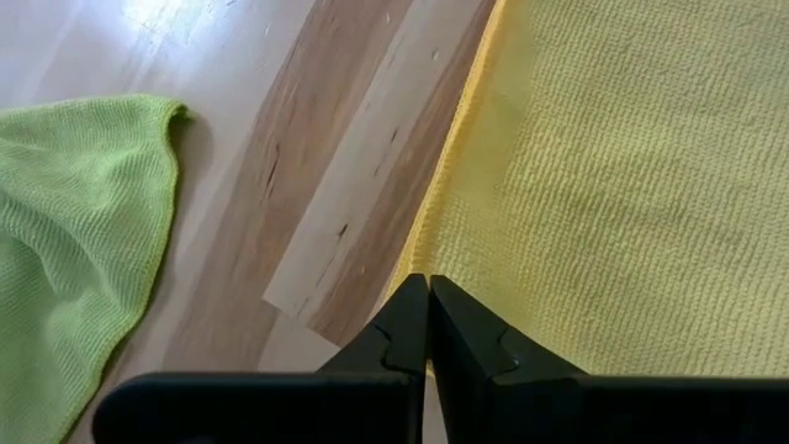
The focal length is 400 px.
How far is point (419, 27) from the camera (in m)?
0.168
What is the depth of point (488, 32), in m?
0.146
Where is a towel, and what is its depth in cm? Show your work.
Location: (89, 168)
Endpoints: (91, 100), (91, 395)
Size in pixels = 395 - 100 = 295 px
Physical size ≈ 13.9 cm
Distance = focal length × physical size / size in pixels = 400 × 13.9 / 295 = 18.8 cm
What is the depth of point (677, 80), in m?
0.133
